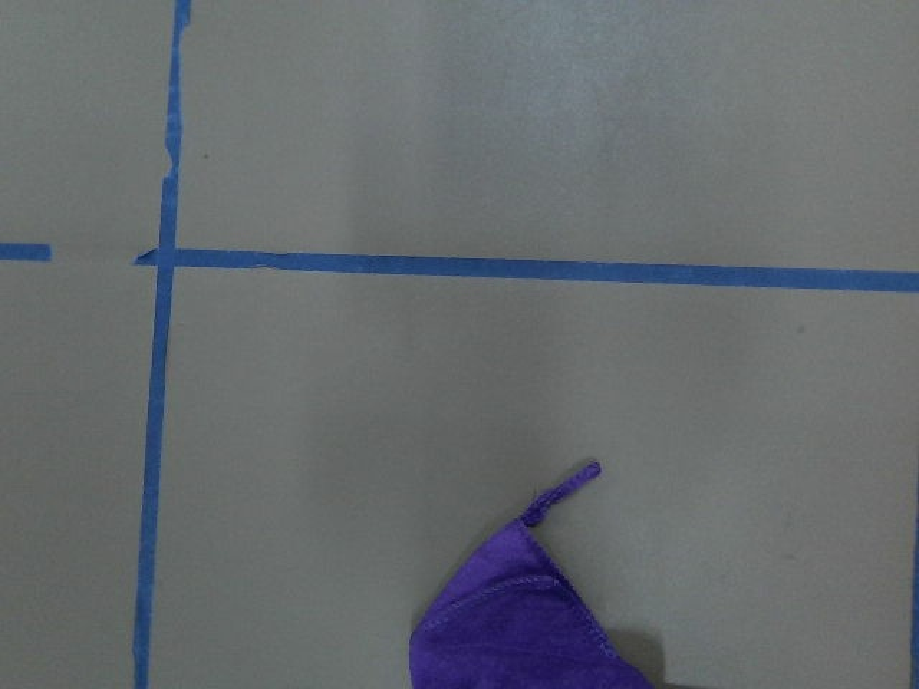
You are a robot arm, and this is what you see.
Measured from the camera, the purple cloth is 0.342m away.
